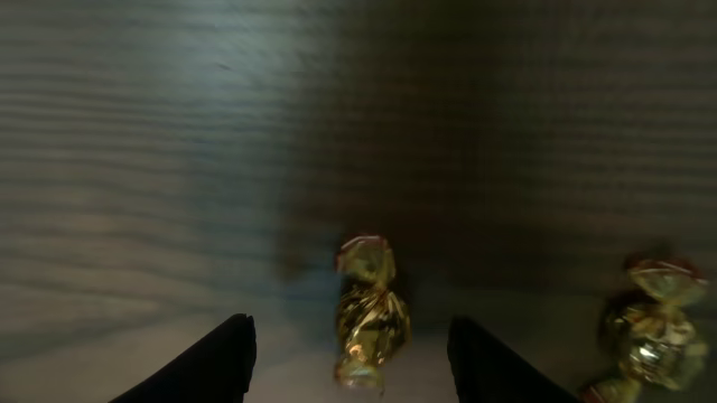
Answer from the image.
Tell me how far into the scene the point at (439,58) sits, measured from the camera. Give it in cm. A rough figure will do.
It's 9 cm away.
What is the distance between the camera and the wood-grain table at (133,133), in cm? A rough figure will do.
The depth is 11 cm.
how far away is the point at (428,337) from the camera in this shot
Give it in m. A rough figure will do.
0.12 m or so.
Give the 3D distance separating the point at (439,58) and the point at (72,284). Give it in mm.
I'd say 139 mm.
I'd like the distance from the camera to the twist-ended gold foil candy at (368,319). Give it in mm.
Approximately 103 mm.
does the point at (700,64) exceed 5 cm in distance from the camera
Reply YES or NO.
YES
